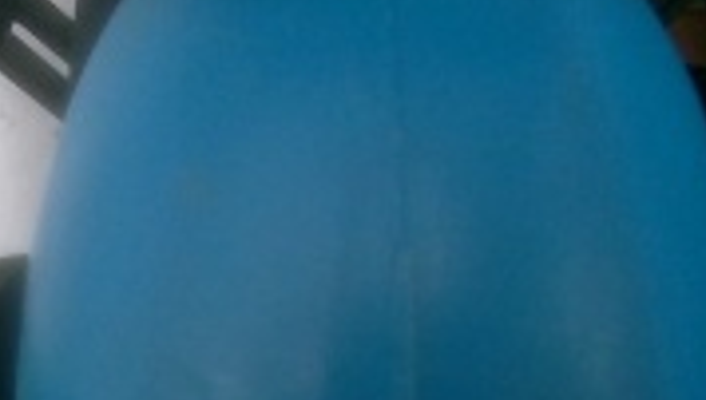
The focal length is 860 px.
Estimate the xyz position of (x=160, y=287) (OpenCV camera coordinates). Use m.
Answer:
(-0.015, 0.007, 0.064)

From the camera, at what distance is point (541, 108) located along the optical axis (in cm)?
7.0

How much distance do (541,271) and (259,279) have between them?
0.068ft

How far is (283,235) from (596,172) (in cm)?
2.4

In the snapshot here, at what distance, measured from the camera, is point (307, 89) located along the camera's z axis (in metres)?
0.068

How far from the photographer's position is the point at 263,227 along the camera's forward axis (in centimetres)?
6.5

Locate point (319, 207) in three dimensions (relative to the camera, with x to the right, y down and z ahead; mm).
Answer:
(-3, 1, 65)

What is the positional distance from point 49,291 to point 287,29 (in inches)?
1.15

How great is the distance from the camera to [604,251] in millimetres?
67

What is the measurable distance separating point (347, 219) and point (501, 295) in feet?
0.041

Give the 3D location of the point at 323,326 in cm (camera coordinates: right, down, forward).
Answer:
(-0.2, 0.9, 6.4)

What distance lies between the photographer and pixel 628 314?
67 mm

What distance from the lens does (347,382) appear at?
0.063 meters

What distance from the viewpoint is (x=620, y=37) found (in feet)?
0.246

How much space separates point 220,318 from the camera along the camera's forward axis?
0.208ft

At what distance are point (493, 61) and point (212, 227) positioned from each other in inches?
1.01

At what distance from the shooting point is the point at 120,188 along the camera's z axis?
6.8 centimetres

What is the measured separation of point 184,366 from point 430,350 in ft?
0.060
